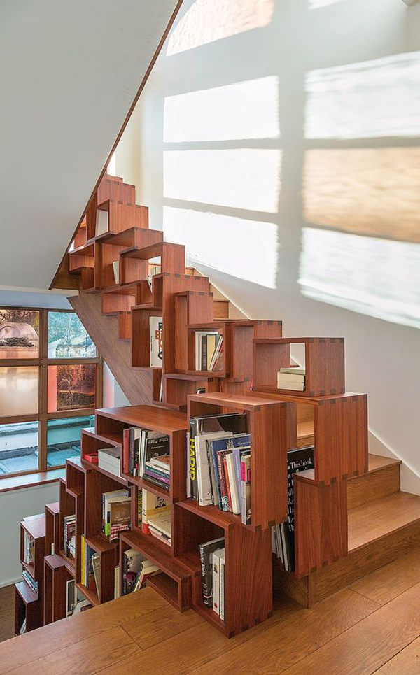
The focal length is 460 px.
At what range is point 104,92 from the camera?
204 centimetres

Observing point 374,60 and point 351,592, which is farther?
point 374,60

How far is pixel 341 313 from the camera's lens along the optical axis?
8.64 feet

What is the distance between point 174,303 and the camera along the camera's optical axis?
2.34 metres

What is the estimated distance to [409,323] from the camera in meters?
2.32

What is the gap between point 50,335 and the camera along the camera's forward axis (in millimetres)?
4566

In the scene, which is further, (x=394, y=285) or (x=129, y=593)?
(x=394, y=285)

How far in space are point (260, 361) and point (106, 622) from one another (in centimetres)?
110

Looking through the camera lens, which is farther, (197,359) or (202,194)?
(202,194)

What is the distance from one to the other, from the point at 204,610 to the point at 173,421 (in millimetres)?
728

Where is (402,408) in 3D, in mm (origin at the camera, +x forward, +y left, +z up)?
(2361, -990, -366)

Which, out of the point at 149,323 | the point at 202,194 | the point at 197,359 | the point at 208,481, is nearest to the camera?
the point at 208,481

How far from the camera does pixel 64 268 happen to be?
311cm

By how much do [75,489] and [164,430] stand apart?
1102mm

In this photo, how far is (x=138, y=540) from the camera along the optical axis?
2.00 meters

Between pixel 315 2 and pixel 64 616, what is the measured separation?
3.96 meters

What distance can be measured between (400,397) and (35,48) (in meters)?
2.26

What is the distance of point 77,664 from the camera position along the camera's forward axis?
1.45m

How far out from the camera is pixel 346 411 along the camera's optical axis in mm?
1624

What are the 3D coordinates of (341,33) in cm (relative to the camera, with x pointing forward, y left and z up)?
(263, -75, 174)

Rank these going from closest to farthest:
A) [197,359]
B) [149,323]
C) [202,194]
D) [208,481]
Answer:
[208,481], [197,359], [149,323], [202,194]

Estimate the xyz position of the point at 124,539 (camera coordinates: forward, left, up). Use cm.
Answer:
(203, 38, -89)

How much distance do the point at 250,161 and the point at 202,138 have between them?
2.00ft
